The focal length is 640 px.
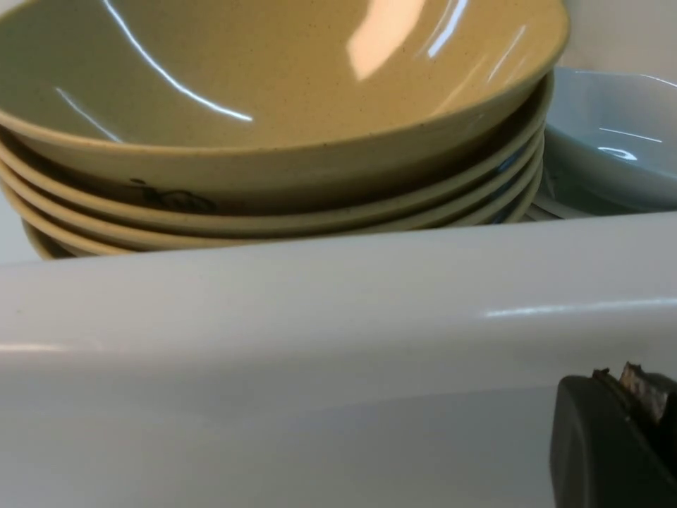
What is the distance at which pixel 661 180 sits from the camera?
0.770 ft

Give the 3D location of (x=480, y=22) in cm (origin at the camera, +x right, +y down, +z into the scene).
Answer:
(6.1, -10.0, 27.3)

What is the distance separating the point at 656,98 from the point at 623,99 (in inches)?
0.70

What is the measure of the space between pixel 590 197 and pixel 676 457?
7.54 inches

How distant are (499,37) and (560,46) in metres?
0.046

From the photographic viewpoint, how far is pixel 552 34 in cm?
22.9

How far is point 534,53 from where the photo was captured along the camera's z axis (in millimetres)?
231

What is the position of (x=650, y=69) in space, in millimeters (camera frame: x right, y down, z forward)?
(207, -123, 418)

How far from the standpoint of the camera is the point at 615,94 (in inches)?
12.97

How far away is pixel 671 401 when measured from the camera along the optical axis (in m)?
0.093

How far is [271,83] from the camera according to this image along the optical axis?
1.054 ft

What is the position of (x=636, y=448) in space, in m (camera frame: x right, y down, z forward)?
(0.040, 0.026, 0.084)

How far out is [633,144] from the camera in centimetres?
31.6

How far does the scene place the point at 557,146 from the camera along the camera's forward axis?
26.0cm

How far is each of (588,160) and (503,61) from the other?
0.051 metres

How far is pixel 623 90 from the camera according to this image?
33.1 cm
